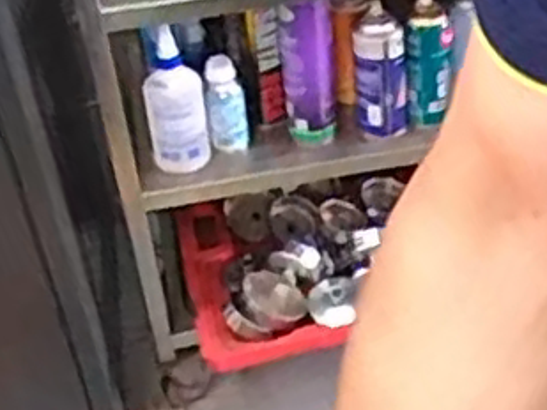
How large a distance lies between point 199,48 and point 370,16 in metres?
0.236

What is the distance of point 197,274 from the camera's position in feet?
5.461

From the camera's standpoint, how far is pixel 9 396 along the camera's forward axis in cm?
170.1

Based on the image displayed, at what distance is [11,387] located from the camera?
170.5 centimetres

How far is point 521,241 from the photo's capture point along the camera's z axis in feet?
1.410

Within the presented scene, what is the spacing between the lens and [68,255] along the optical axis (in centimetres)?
172.4

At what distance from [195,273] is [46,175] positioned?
0.267 m

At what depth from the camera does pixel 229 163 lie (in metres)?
1.401

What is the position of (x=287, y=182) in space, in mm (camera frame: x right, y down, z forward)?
(20, -31, 1462)

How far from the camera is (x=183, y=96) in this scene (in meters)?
1.368

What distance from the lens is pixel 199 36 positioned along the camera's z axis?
4.660ft

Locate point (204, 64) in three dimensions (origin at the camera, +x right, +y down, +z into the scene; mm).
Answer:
(-87, -179, 1368)

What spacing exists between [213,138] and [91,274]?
0.451 meters

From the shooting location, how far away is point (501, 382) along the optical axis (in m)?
0.452

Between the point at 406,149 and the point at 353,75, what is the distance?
0.403 feet

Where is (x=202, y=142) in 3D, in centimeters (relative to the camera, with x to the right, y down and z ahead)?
(-9.0, -8.2, 140.1)
